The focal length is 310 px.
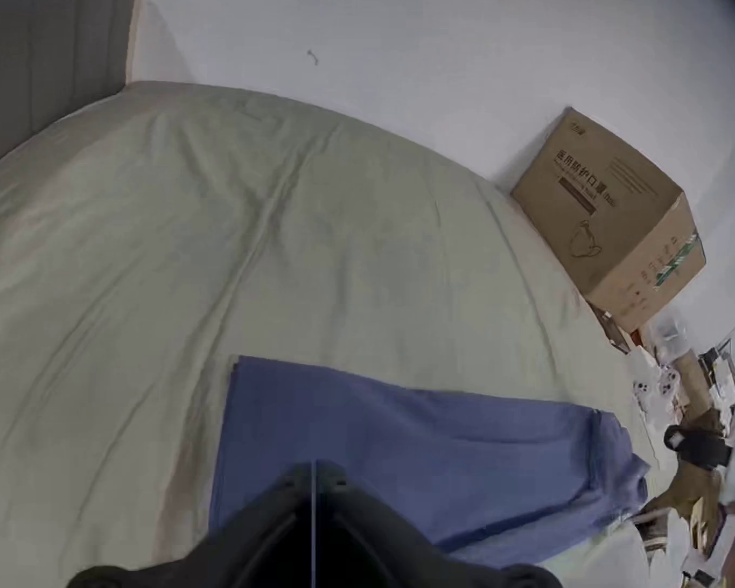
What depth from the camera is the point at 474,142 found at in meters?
1.06

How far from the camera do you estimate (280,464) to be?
0.18m

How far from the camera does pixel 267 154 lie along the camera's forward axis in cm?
48.6

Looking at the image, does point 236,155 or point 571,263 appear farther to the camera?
point 571,263

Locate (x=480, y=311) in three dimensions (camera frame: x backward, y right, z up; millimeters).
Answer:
(-428, 164, -21)

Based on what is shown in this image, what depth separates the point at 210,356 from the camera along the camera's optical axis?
211 millimetres

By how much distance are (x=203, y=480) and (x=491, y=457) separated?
257mm

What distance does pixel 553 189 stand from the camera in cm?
101.8

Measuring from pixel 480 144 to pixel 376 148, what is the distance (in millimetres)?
558

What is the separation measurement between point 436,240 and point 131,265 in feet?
1.46

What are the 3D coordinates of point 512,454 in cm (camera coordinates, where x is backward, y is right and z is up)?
(-27.3, 16.0, -15.9)

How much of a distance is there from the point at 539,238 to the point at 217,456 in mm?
1082

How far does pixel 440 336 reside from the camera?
35.0cm

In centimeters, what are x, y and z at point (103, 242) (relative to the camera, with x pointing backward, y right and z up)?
(-23.0, -26.2, 6.5)

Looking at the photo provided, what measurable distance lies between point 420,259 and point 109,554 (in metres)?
0.47

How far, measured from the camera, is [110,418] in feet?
0.47

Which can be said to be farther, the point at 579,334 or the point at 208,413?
the point at 579,334

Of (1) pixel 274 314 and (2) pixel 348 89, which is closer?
(1) pixel 274 314

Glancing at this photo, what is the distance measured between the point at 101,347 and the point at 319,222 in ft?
0.97

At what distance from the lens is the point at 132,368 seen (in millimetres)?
173

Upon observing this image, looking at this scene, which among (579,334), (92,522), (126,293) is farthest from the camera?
(579,334)

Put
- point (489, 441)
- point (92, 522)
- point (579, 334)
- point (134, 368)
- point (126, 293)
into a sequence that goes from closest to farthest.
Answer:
point (92, 522), point (134, 368), point (126, 293), point (489, 441), point (579, 334)

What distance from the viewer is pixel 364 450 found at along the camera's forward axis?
213 mm
